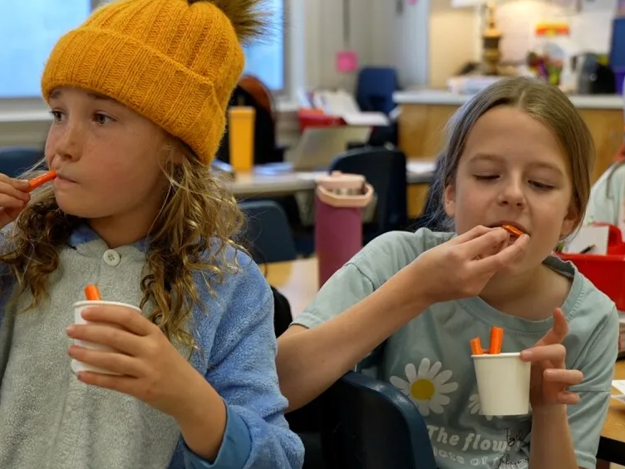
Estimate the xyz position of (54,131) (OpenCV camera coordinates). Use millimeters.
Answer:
(-314, -125, 1201)

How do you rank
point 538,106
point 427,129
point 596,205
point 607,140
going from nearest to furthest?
point 538,106 → point 596,205 → point 607,140 → point 427,129

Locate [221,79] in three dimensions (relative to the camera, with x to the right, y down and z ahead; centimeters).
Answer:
(-12, -20, 127)

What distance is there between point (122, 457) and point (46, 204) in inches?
13.8

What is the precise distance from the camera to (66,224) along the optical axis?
1.28m

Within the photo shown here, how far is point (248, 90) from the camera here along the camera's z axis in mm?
4883

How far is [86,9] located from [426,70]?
258cm

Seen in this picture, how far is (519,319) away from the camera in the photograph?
148 centimetres

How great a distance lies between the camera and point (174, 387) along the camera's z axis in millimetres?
1008

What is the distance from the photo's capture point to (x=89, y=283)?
1.24 metres

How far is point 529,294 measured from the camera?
1.50 metres

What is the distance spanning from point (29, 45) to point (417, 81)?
295cm

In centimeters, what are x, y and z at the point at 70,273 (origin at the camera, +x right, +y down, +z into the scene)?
(-30, 5, 124)

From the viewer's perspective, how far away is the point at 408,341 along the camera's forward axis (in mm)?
1498

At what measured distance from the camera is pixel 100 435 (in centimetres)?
117

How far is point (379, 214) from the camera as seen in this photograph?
4.16 meters

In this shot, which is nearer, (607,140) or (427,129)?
(607,140)

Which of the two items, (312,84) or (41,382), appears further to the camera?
(312,84)

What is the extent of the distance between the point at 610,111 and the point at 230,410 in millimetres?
5048

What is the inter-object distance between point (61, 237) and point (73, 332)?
1.28 ft

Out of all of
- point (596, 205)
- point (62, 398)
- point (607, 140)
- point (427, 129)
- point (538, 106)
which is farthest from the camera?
point (427, 129)

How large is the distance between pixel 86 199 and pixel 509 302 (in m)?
0.66
